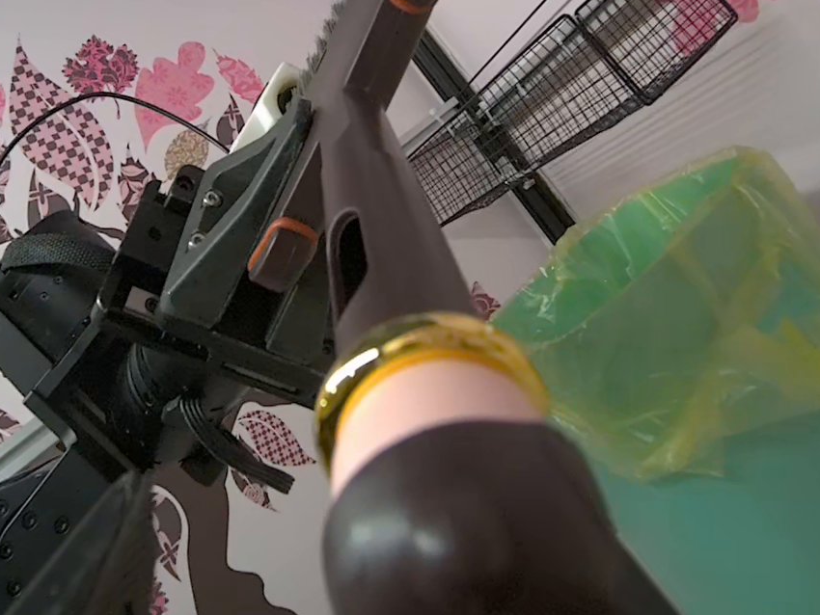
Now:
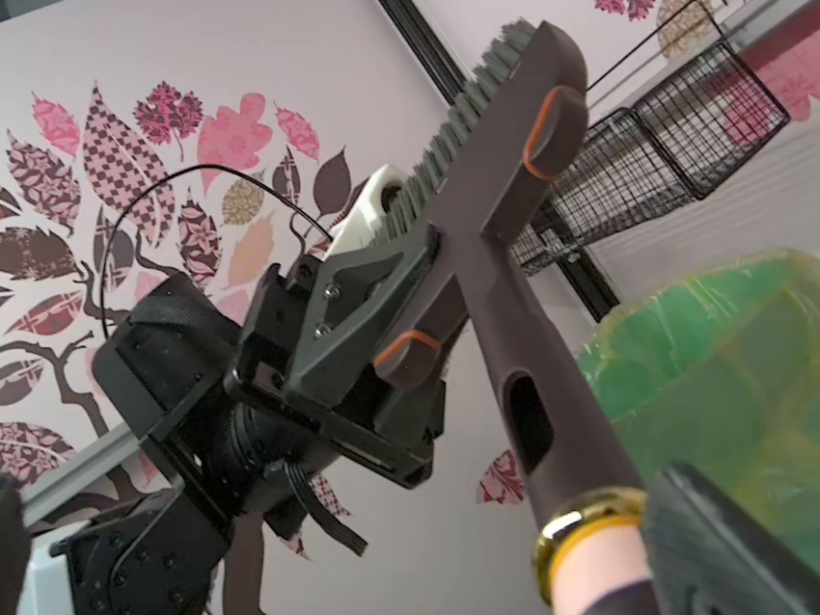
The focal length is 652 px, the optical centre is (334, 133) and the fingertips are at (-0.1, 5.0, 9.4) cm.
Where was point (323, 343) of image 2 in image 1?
[194, 254]
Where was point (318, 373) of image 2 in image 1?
[190, 288]
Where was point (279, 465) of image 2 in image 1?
[174, 404]
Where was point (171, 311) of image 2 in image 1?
[42, 251]
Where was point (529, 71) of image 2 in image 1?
out of view
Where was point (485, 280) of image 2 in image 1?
[338, 128]
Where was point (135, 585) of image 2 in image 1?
[23, 556]
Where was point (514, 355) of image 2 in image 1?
[348, 197]
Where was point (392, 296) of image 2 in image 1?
[262, 186]
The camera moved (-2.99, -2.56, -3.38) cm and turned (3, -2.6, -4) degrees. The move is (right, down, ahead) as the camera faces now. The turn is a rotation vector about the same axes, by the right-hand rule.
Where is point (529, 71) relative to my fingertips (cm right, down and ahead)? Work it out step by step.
In image 1: out of view, so can't triangulate
Depth by eye ≈ 24.5 cm
Right of the camera = (x − centre x) × depth ÷ focal length = (529 − 334) × 24.5 ÷ 652 = 7.3 cm
Down from the camera = (y − centre y) × depth ÷ focal length = (71 − 133) × 24.5 ÷ 652 = -2.3 cm
From the fingertips = (right, down, depth) − fingertips = (7.3, -2.3, 24.5) − (-0.1, 5.0, 9.4) = (7.4, -7.3, 15.1) cm
Is that point where the fingertips would close? no
